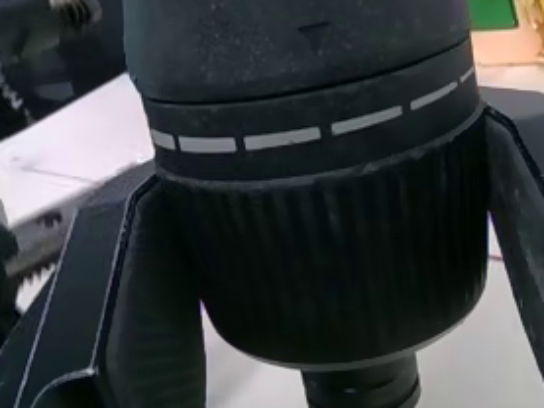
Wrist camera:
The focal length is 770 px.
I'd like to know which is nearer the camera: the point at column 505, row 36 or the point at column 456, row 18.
point at column 456, row 18
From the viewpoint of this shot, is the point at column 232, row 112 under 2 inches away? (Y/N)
N.
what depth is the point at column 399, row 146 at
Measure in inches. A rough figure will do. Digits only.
3
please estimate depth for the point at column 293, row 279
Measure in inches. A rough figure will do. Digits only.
3
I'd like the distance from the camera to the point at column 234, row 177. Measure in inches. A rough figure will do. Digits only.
3
